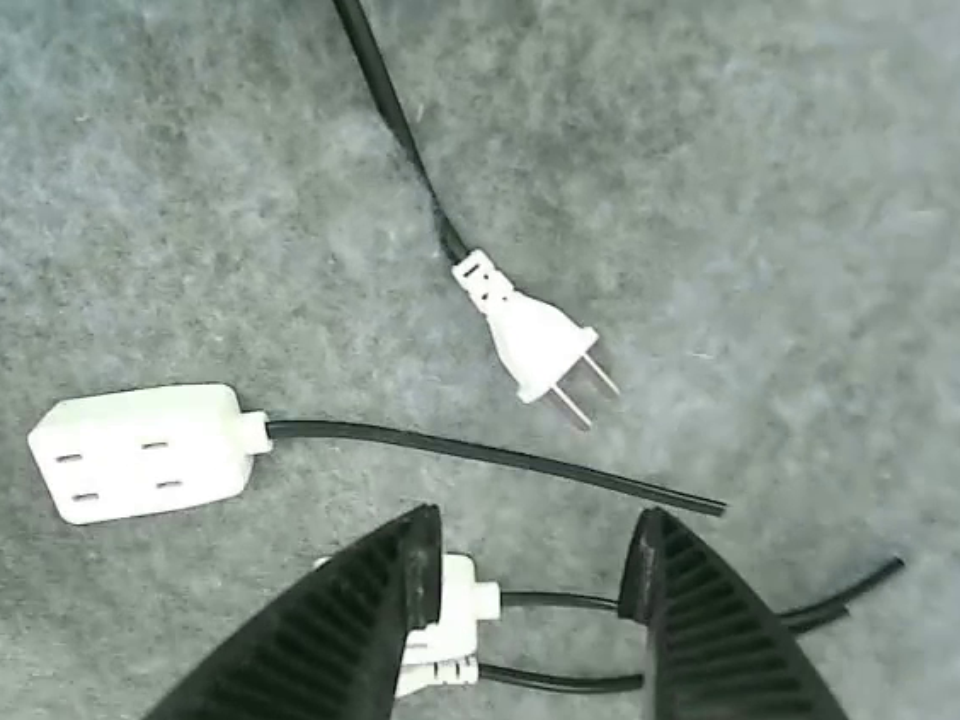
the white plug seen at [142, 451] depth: 0.195 m.
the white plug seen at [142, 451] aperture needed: 0.032 m.
